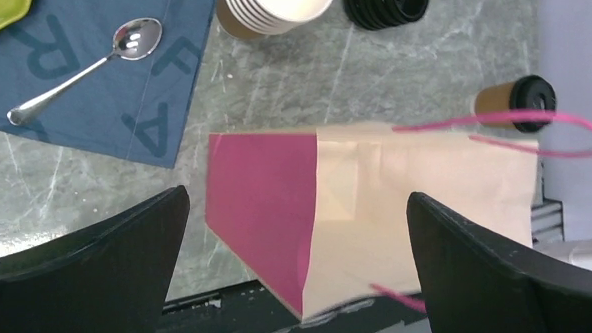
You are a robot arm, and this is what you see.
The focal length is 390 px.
Which way, right or left, is the correct direction to pan the camera to centre the spoon at 136,39? -> Left.
From the camera's view, if the gripper moved a little leftward, would the space between it and the spoon at 136,39 get larger or smaller? -> Smaller.
